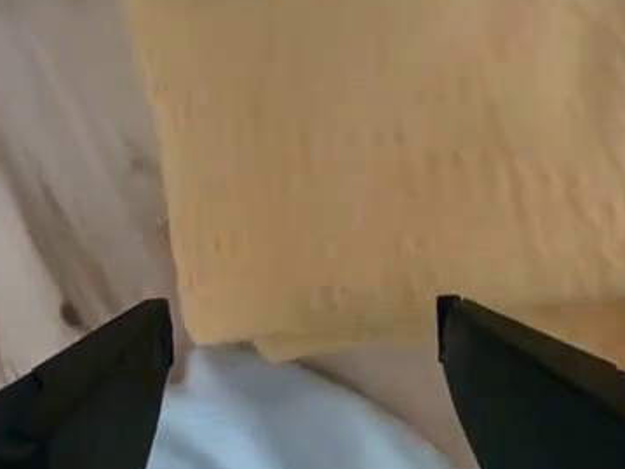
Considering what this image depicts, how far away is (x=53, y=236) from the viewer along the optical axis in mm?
179

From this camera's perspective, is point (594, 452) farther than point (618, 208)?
No

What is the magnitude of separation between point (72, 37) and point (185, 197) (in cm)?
6.2

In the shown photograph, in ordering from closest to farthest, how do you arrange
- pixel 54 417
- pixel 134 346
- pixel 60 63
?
pixel 54 417
pixel 134 346
pixel 60 63

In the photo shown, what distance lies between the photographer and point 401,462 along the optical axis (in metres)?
0.194

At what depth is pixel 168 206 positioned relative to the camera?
185mm

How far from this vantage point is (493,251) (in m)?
0.198

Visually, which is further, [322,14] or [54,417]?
[322,14]

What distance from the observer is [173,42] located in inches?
6.99

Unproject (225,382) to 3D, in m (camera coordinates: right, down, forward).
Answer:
(-0.030, 0.050, 0.189)

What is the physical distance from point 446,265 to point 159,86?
0.112 metres

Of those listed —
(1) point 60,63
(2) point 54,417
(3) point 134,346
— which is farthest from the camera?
(1) point 60,63

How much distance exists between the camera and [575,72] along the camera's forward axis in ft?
0.652

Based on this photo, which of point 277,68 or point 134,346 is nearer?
point 134,346

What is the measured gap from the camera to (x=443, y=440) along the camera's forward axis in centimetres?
21.3

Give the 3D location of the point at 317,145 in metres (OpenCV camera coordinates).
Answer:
(0.001, -0.029, 0.188)

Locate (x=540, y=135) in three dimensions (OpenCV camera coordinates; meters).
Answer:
(0.076, -0.033, 0.198)

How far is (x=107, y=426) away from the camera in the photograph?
7.3 centimetres

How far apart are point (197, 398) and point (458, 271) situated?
0.317 ft

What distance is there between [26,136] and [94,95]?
0.026m

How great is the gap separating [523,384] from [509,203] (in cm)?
12.5

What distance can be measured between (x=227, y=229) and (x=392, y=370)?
0.078 m

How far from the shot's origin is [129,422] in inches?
3.20
